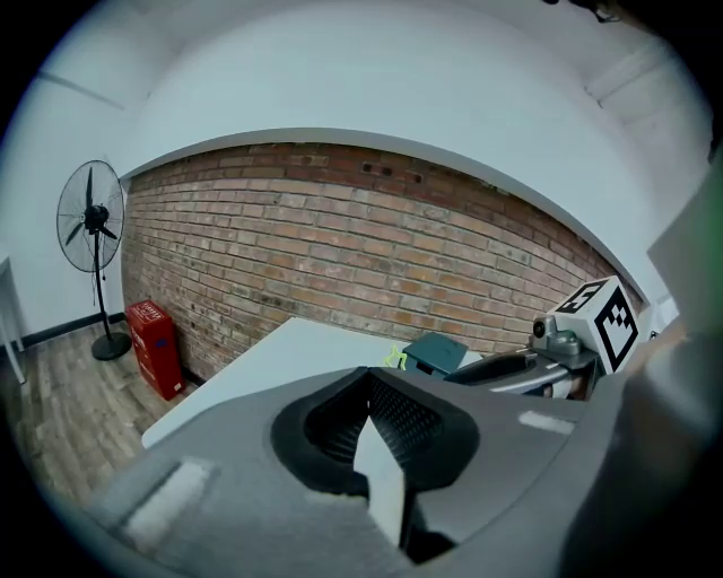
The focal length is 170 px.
Question: Need to know how much deeper the point at (x=263, y=335) is than the point at (x=418, y=183).
Options: 130 mm | 248 mm
Answer: 130 mm

Question: Is the point at (x=426, y=343) less than 300 mm from the camera?
Options: Yes | No
Answer: No

Question: From the point at (x=426, y=343), how far is the point at (x=415, y=160)?
Options: 1394 mm | 655 mm | 955 mm | 2033 mm
Answer: 655 mm

Question: Depth of the point at (x=212, y=256) from the viewer?
Options: 1067 mm | 645 mm | 2920 mm | 1765 mm
Answer: 645 mm

Question: please estimate depth for the point at (x=499, y=305)
Options: 598 mm | 840 mm
Answer: 598 mm

Question: Distance of the point at (x=297, y=167) from the lens?
Options: 1227 mm | 263 mm | 568 mm | 122 mm
Answer: 568 mm

